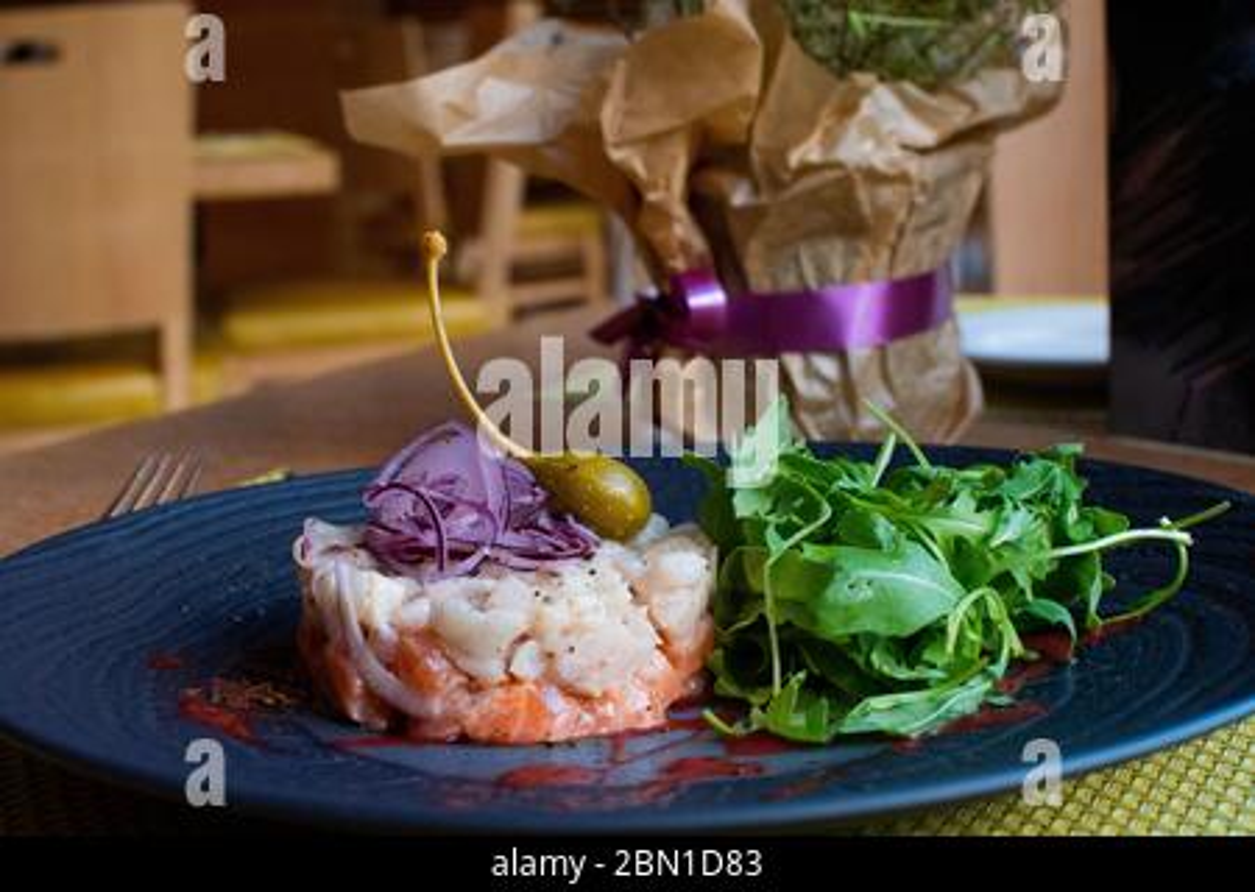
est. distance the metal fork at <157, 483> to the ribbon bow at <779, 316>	22.3 cm
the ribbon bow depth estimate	105.5 cm
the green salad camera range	77.7 cm
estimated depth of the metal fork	101.8 cm
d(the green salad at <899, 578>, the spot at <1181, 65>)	34.4 cm
